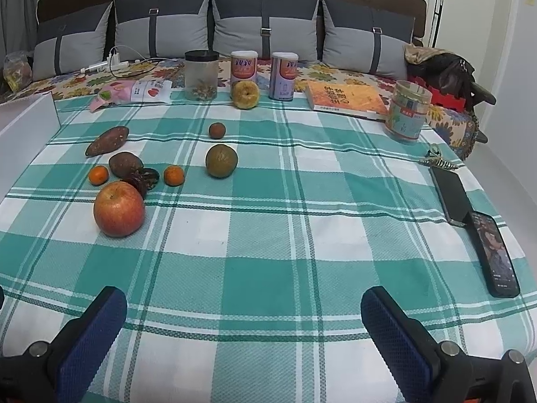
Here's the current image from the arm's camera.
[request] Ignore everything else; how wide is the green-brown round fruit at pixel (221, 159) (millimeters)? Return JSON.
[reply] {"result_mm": 47}
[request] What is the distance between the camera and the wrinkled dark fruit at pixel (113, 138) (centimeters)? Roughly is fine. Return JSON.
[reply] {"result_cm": 46}
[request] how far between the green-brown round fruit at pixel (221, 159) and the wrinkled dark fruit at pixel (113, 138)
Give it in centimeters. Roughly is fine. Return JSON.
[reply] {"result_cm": 22}
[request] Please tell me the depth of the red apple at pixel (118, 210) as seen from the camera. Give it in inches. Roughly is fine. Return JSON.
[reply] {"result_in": 12}
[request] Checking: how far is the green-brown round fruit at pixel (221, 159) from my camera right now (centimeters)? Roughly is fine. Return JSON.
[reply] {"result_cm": 40}
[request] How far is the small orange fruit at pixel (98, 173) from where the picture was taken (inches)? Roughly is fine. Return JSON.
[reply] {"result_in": 15}
